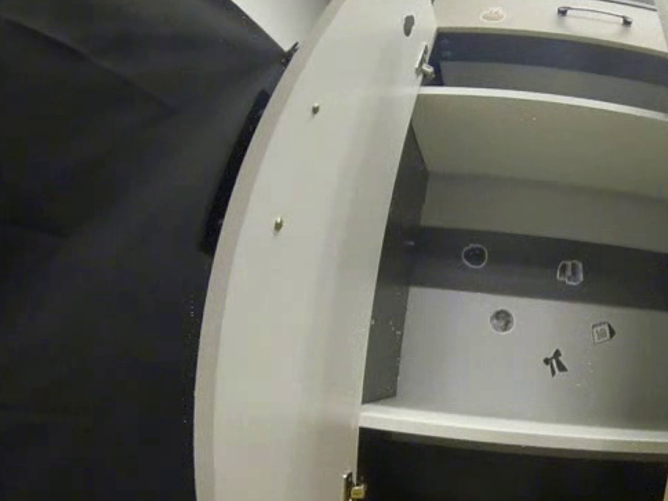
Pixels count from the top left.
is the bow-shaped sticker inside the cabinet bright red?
no, it's black
Is the spot at pixel x=529, y=203 more in the foreground than the spot at pixel x=235, y=487? True or false?
false
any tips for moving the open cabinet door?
Swing it gently along its hinge arc and don't force it past its stop.
What's the distance to the spot at pixel x=341, y=464 from the camera position in cm? Just the number.
34.6
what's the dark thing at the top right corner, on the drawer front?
a pull handle
The spot at pixel x=453, y=293 closer than 100 cm to the lens? True or false?
true
distance from camera to the cabinet located at x=533, y=264 in cm? Just the number.
63.8
